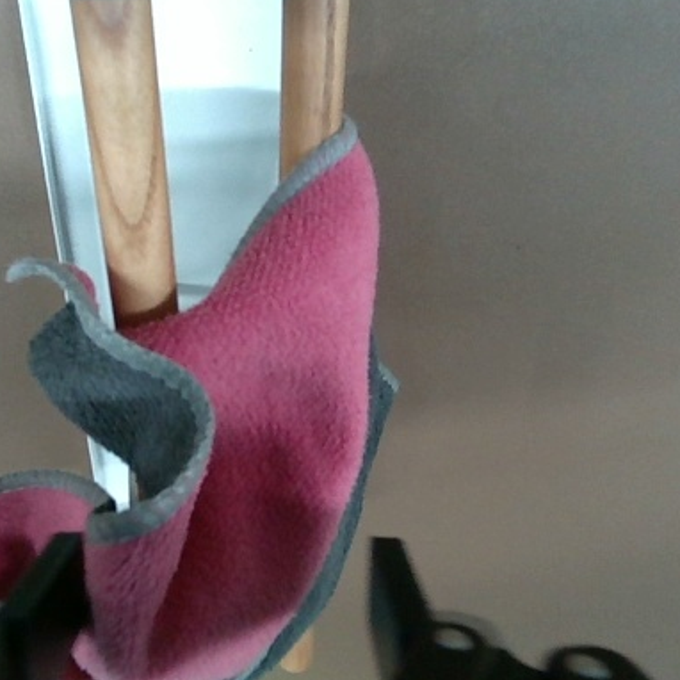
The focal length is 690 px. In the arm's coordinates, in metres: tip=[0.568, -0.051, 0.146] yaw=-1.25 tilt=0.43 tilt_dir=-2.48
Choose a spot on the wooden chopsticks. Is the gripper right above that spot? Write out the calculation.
Wooden chopsticks: at (127, 145)
Spot straight below the gripper: (227, 590)
Offset right in the picture ≈ -0.013 m
Offset up in the picture ≈ 0.101 m
Picture right, in the arm's axes = (cos(yaw), sin(yaw)) = (cos(-1.25), sin(-1.25)) = (0.315, -0.949)
Picture up, in the arm's axes = (-sin(yaw), cos(yaw)) = (0.949, 0.315)
Move = offset right * picture right + offset up * picture up = -0.013 * (0.315, -0.949) + 0.101 * (0.949, 0.315) = (0.092, 0.044) m
Goal = tip + move = (0.568, -0.051) + (0.092, 0.044) = (0.660, -0.007) m
Distance to move = sqrt(0.092^2 + 0.044^2) = 0.102 m
Lined up (within 0.02 m)? 0.102 >= 0.02, so no
